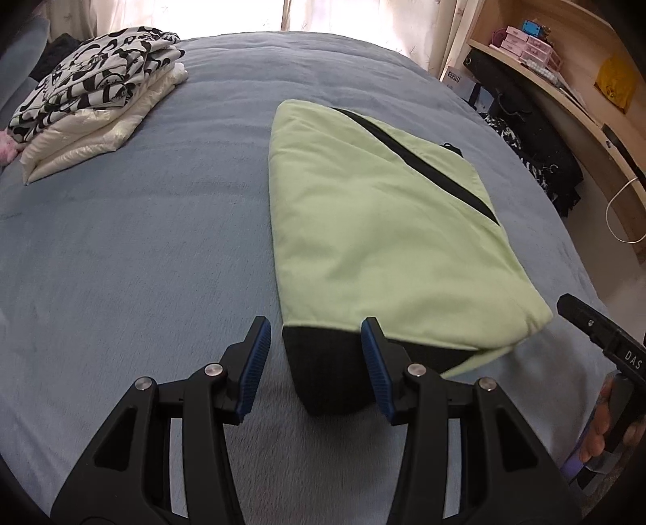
**Question:** At which pixel can you see the folded green garment, and how far away, in millimetres?
**Answer:** <375, 225>, 203 mm

